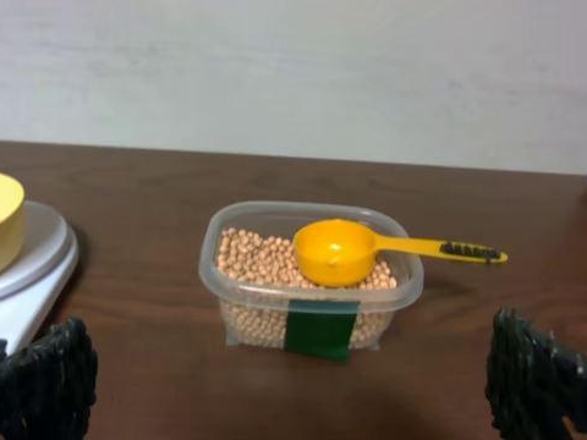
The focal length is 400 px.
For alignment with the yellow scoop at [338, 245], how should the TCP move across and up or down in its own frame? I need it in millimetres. In the gripper's frame, pointing the fingers straight at the yellow scoop at [338, 245] calls for a shift of 40 millimetres right and 72 millimetres down.
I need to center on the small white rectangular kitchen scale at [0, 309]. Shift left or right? My answer: left.
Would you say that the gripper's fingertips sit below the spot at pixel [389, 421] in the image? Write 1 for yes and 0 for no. 0.
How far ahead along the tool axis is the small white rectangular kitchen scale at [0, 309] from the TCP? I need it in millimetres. The small white rectangular kitchen scale at [0, 309] is 154 millimetres ahead.
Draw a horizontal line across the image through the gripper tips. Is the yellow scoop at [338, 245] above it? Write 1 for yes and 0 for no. 1.
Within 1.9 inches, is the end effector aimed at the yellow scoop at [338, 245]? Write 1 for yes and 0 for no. 0
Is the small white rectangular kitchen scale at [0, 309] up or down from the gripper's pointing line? In the gripper's own frame, pointing straight at the small white rectangular kitchen scale at [0, 309] requires the gripper to move down.
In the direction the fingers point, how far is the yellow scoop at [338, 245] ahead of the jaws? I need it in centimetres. The yellow scoop at [338, 245] is 19.3 centimetres ahead.
